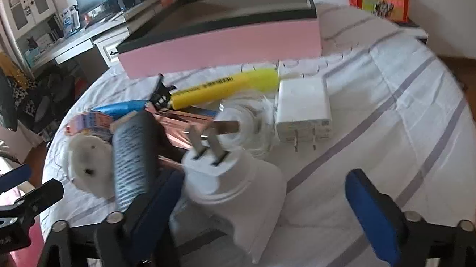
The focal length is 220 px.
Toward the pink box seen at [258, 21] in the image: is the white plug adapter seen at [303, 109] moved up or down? up
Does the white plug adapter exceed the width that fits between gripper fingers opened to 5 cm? no
